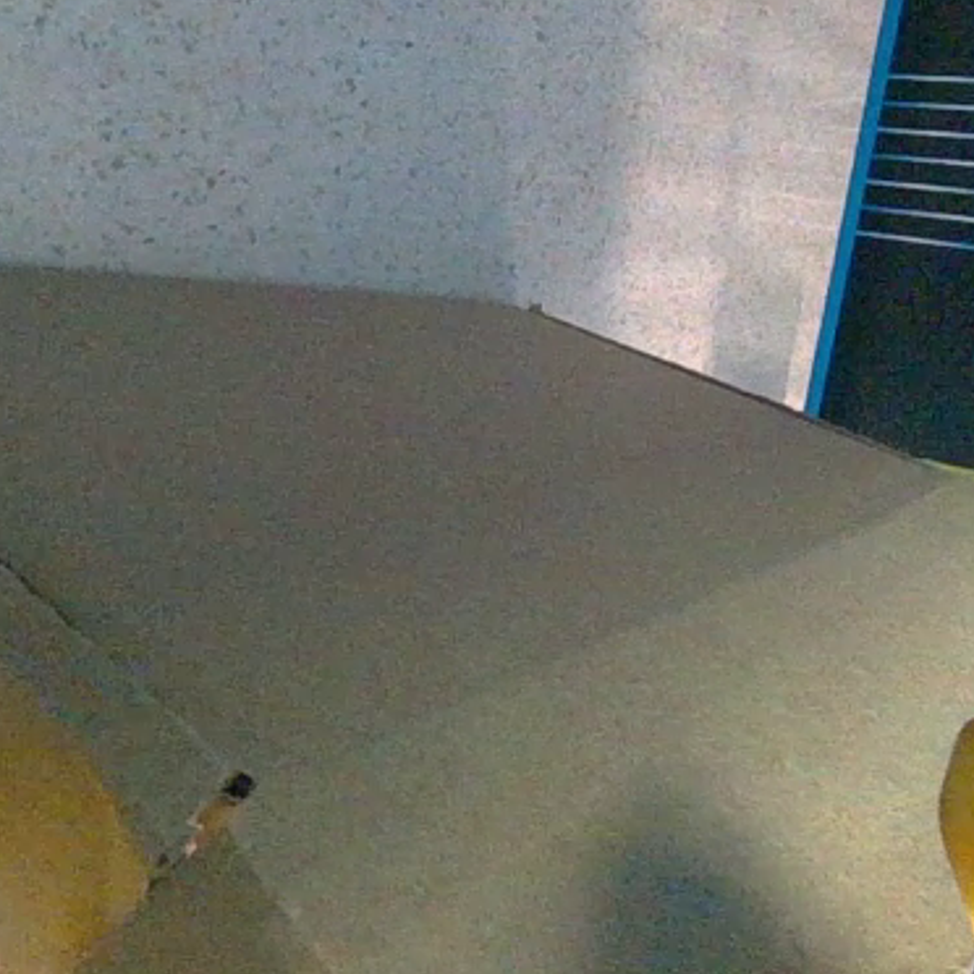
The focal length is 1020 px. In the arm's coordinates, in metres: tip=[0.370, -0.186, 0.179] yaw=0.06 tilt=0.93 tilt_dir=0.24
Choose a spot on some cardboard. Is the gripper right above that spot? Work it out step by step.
Cardboard: at (593, 661)
Spot straight below the gripper: (354, 726)
Error right in the image ≈ 0.040 m
Error up in the image ≈ -0.012 m, ignoring height (the point only appears above the landing spot because of the viewpoint)
Image right, in the arm's axes = (cos(yaw), sin(yaw)) = (cos(0.06), sin(0.06)) = (0.998, 0.060)
Image up, in the arm's axes = (-sin(yaw), cos(yaw)) = (-0.060, 0.998)
Move = error right * image right + error up * image up = 0.040 * (0.998, 0.060) + (-0.012) * (-0.060, 0.998) = (0.041, -0.010) m
Target = tip + move = (0.370, -0.186) + (0.041, -0.010) = (0.411, -0.196) m
Length of the move = sqrt(0.041^2 + (-0.010)^2) = 0.042 m
Lined up (within 0.02 m)? 0.042 >= 0.02, so no
